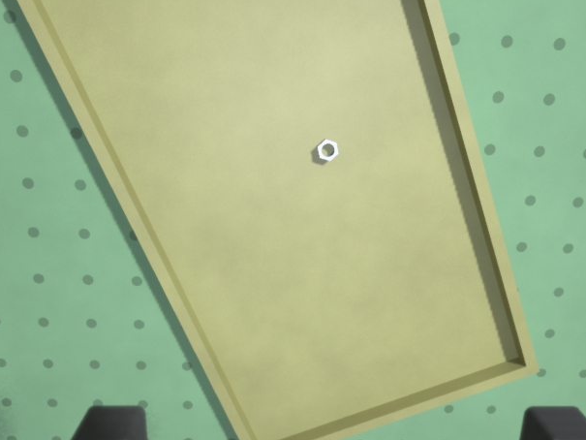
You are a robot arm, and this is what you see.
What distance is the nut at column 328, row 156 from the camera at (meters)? Roughly 0.25 meters from the viewpoint.
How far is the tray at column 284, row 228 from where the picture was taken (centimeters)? Close to 27 centimeters.
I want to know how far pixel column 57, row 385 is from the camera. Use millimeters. Around 292 millimeters.
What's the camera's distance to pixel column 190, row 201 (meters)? 0.26 meters.
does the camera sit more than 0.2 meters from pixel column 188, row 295 yes
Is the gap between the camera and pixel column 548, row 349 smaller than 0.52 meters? yes
